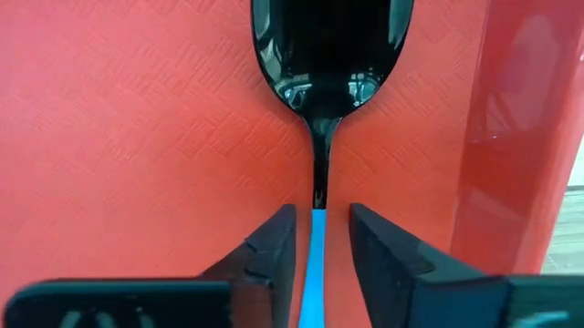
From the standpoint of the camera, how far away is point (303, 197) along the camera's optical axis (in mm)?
108

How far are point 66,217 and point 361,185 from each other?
0.11m

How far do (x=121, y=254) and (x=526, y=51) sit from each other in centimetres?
15.3

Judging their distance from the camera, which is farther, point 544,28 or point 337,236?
point 337,236

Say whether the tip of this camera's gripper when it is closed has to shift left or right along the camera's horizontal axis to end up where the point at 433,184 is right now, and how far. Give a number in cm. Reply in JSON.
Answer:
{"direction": "right", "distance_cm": 4.0}

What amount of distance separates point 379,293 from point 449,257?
21mm

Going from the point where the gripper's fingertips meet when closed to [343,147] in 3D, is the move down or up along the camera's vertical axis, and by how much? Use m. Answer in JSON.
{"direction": "up", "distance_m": 0.025}

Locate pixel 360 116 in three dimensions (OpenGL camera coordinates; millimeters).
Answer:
(22, 16, -99)

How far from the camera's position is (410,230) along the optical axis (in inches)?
4.50

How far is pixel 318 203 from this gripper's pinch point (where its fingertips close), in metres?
0.009

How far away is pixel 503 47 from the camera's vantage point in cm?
8.7

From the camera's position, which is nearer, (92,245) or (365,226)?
(365,226)

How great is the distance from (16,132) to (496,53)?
0.15 m

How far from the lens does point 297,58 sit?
3.39 inches

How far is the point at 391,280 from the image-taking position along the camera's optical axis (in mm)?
71

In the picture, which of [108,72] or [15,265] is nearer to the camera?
[108,72]

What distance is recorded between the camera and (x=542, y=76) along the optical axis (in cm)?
8.1

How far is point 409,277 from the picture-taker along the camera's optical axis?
62 mm

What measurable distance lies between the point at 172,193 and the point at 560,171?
0.12 metres

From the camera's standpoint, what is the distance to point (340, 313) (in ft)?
0.42

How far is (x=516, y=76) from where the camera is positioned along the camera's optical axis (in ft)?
0.28

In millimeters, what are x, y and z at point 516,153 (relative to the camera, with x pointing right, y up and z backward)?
(69, 4, -91)

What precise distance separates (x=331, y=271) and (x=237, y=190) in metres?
0.05

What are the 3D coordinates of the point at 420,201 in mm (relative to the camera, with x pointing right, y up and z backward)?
(47, -14, -111)

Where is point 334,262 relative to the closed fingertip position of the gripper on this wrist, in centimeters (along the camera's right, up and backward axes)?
(0.5, -2.1, -0.9)
